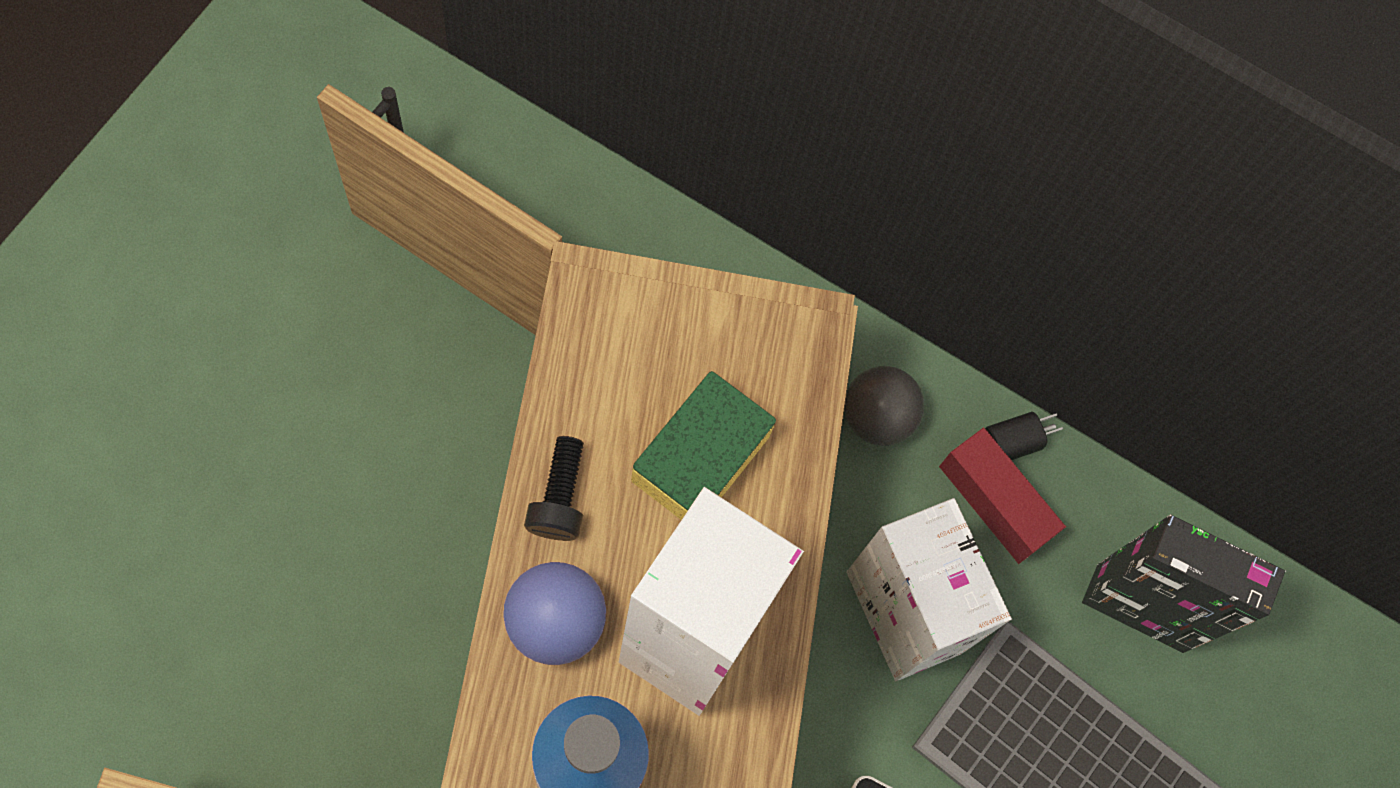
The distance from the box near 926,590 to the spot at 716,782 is 0.22 metres.
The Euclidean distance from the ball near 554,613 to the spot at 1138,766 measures 0.53 metres.
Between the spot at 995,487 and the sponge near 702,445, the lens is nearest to the sponge near 702,445.
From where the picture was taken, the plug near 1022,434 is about 1.32 metres away.
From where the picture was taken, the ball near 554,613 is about 1.00 metres away.
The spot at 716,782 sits 1.04 metres from the camera.
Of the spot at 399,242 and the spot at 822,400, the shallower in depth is the spot at 822,400.
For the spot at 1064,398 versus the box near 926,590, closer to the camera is the box near 926,590.
